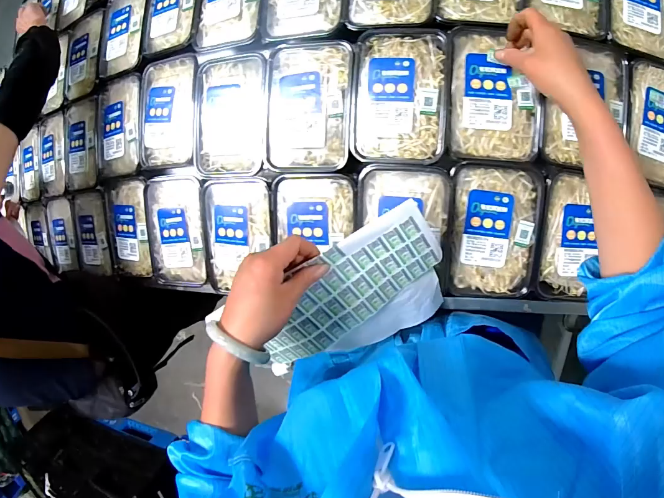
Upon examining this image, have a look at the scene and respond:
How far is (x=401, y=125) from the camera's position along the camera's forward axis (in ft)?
1.52

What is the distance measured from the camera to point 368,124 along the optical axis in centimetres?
47.5

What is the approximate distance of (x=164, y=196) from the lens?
23.07 inches

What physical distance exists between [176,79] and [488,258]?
53.8 centimetres

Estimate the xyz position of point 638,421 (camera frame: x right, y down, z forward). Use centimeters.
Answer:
(15.8, 9.2, 13.8)

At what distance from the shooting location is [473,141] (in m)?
0.45

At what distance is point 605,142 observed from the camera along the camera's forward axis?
273mm

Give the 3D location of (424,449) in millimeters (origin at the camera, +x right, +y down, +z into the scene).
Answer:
(51, 120, 202)

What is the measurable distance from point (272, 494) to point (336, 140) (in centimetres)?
41.5

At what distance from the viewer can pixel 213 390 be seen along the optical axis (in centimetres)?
34.3

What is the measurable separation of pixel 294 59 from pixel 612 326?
494 millimetres

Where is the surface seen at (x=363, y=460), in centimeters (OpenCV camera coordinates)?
(1.4, 11.7, 19.0)

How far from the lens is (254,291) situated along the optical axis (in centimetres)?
34.8

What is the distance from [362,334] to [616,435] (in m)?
0.35

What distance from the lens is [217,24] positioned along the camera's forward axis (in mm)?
501

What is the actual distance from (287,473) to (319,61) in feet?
1.55

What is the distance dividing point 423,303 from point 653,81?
0.45 m

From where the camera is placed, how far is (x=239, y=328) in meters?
0.34
